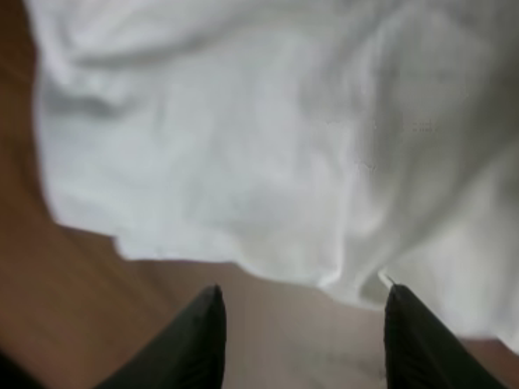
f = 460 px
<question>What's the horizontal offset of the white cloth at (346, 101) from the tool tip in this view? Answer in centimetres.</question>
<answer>1.5 right</answer>
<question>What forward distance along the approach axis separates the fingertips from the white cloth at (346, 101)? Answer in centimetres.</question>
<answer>9.5</answer>
